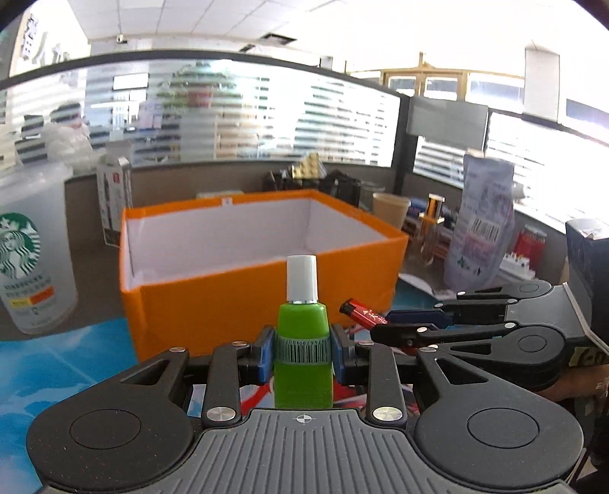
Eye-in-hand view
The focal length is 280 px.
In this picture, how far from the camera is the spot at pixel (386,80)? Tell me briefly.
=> Along the camera's viewing axis, the spot at pixel (386,80) is 163.4 in out.
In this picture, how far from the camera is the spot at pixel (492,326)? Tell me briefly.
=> Along the camera's viewing axis, the spot at pixel (492,326) is 6.0 in out.
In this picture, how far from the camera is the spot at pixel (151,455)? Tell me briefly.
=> Along the camera's viewing axis, the spot at pixel (151,455) is 1.6 in out.
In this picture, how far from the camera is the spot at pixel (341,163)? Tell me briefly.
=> Along the camera's viewing axis, the spot at pixel (341,163) is 25.5 in out.
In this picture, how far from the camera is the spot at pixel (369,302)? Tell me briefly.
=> Along the camera's viewing axis, the spot at pixel (369,302) is 12.0 in out.
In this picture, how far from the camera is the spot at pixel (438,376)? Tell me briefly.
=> Along the camera's viewing axis, the spot at pixel (438,376) is 2.9 in out.
